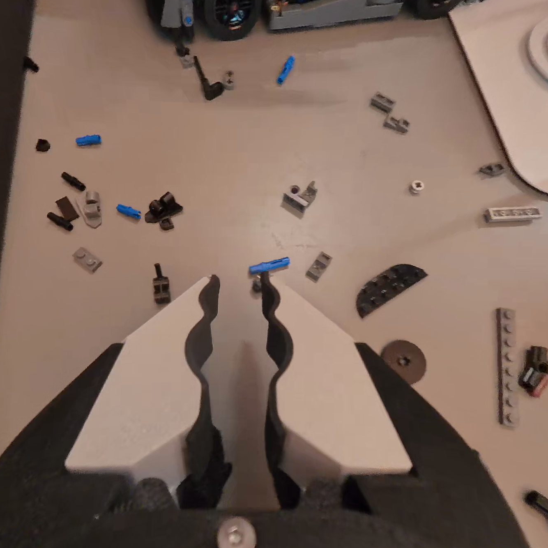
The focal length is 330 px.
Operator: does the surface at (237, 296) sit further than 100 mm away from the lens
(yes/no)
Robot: yes
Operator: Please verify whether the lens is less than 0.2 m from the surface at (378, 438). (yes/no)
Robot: yes
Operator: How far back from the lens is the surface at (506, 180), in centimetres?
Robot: That's 24.3 cm.
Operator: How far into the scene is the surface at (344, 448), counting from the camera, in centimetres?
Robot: The camera is 6.5 cm from the surface at (344, 448).
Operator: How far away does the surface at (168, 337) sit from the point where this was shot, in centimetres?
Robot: Approximately 9.1 cm.
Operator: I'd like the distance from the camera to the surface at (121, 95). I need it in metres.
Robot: That's 0.241 m.
